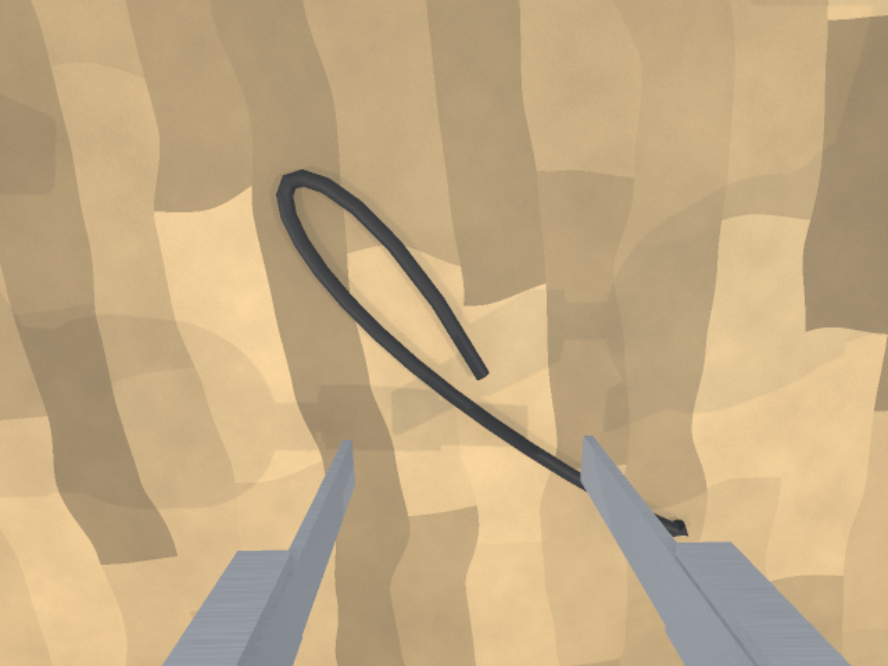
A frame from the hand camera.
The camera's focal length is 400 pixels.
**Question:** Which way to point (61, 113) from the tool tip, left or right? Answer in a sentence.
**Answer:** I'm going with left.

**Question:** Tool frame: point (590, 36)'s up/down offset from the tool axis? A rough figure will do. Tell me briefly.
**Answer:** A correction of 17 cm up.

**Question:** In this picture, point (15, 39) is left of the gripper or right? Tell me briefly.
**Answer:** Left, that's it.

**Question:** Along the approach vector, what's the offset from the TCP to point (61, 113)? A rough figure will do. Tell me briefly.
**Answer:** Around 3 cm forward.

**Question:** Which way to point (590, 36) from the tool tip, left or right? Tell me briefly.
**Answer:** My answer: right.

